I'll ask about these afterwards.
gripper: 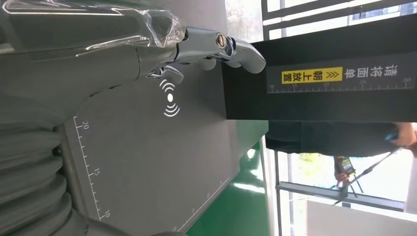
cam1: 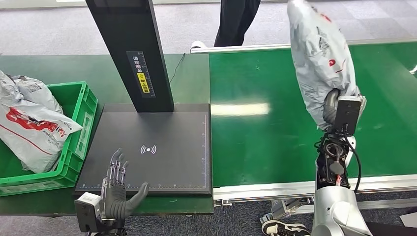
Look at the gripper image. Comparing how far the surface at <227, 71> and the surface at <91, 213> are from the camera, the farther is the surface at <227, 71>.
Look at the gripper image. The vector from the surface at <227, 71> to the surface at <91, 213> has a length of 31.6 cm.
